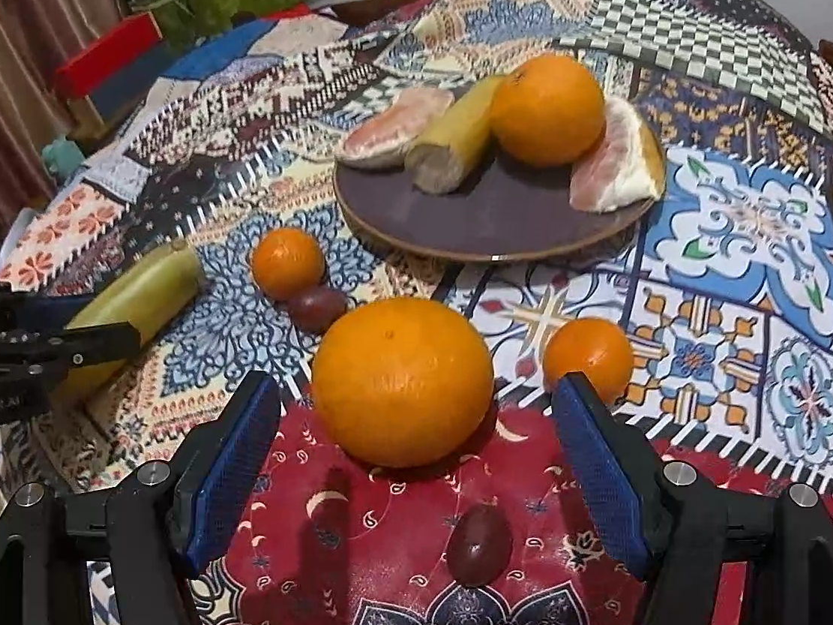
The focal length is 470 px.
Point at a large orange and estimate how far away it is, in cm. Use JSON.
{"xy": [399, 372], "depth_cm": 13.8}
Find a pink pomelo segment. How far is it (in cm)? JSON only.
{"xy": [382, 139], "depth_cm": 27.2}
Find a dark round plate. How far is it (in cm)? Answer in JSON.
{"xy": [511, 213], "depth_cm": 23.5}
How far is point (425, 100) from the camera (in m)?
0.295
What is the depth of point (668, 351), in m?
0.164
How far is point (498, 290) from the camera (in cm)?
20.5
